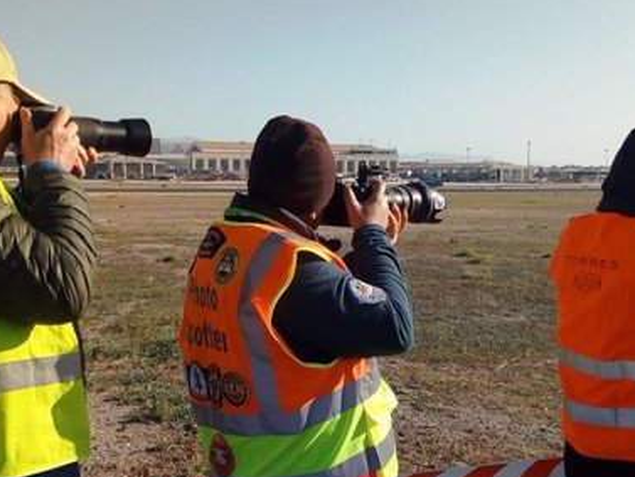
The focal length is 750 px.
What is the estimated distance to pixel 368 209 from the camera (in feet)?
7.75

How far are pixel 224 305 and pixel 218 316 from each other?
5 centimetres

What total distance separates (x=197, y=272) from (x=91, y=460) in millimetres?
4547

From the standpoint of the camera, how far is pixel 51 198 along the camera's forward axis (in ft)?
6.62

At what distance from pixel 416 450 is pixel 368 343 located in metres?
4.72

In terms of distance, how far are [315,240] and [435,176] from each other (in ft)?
5.32

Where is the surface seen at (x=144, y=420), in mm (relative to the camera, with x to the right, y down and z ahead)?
(-1665, 1750, 7112)

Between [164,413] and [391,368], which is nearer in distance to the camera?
[164,413]

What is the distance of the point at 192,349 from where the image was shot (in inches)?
89.9

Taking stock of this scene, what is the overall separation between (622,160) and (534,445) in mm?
4258

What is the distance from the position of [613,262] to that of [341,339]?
4.46 ft

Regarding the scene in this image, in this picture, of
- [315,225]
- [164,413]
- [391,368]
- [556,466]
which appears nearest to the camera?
[315,225]

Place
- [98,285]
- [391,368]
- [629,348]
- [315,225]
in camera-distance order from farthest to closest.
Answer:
[98,285], [391,368], [629,348], [315,225]

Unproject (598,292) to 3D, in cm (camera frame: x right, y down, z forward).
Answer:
(108, 21, 285)

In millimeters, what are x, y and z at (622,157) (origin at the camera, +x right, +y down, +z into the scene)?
(1196, -315, 2939)

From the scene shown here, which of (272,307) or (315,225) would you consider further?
(315,225)

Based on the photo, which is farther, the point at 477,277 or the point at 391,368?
the point at 477,277

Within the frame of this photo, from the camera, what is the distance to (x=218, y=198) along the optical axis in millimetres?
62625

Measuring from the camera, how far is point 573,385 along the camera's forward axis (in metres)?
3.02

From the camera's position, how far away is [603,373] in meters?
2.86

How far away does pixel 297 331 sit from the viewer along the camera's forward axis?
1989mm

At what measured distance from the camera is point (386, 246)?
2273mm

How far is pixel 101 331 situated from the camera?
11257 millimetres
